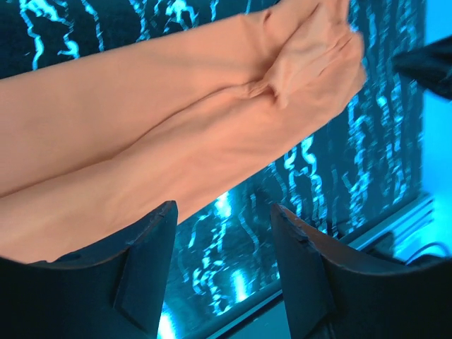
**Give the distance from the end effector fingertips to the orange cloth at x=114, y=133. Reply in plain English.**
17.4 cm from the fingertips.

